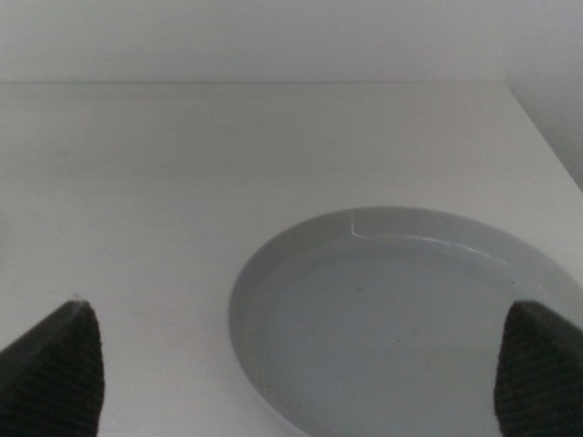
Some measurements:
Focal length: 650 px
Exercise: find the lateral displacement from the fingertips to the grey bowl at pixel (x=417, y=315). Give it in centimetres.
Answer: From here, 7.6 cm right.
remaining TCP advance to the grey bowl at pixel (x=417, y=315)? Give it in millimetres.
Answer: Around 206 mm to go.
